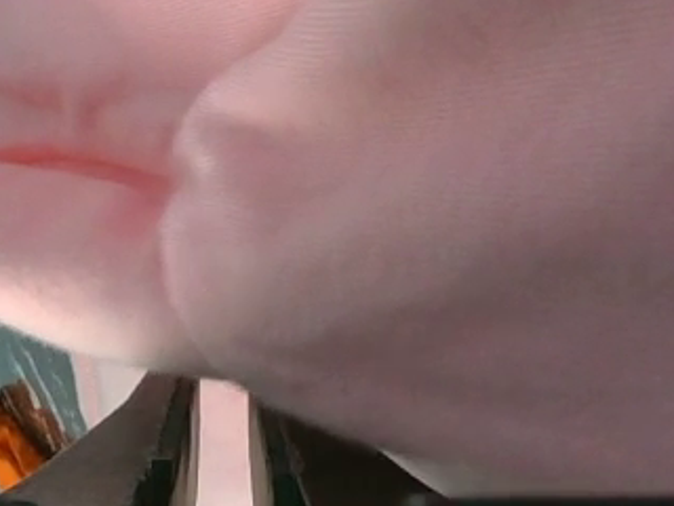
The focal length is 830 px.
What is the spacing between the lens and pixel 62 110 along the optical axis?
16.5 centimetres

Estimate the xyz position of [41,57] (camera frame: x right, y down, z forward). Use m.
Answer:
(-0.060, -0.040, 0.161)

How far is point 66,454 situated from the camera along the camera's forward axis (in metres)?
0.09

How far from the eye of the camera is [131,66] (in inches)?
5.57

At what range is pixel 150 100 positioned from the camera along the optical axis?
0.14m

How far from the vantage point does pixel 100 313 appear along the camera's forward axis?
123mm

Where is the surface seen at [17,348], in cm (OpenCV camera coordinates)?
(-17.8, 5.4, 44.3)

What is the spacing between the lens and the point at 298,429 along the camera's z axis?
101 millimetres

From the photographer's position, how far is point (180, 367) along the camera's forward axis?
12.0 cm

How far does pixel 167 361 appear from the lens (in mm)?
122

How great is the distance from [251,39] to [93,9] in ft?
0.13

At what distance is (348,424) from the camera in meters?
0.11

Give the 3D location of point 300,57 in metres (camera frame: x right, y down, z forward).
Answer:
(-0.005, -0.025, 0.106)
